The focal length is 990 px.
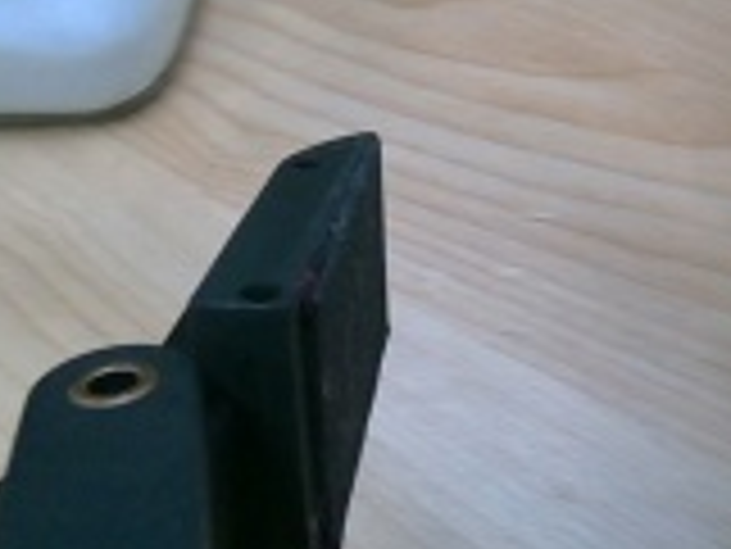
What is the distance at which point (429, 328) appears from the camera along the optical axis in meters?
0.17

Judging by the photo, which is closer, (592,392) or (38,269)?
(592,392)

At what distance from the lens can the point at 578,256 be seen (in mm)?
179

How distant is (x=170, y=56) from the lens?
21.8 centimetres

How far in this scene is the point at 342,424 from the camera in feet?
0.28

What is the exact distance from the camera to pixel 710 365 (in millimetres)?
161

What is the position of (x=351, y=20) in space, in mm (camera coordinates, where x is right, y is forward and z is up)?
(-3, 235, 61)

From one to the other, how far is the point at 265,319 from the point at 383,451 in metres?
0.09

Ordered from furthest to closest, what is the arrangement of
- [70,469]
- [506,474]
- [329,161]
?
[506,474] > [329,161] > [70,469]

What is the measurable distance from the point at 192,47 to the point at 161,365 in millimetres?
170

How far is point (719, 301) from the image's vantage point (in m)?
0.17

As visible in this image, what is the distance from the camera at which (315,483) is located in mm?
79

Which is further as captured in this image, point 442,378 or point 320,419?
point 442,378

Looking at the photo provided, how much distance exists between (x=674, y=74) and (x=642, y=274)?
0.197 ft

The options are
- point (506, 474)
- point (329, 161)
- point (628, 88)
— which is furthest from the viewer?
point (628, 88)

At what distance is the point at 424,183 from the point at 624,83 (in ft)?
0.17

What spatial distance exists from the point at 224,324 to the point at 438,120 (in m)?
0.14

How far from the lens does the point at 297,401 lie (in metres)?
0.08

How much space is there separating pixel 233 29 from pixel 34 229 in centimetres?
6.9

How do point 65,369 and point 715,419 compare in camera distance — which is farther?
point 715,419

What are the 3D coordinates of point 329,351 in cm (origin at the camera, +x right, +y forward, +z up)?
(-0.2, 8.0, -0.6)

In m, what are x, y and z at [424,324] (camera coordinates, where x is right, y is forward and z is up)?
(0.011, 0.173, -0.008)

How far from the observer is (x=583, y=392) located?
6.32 inches
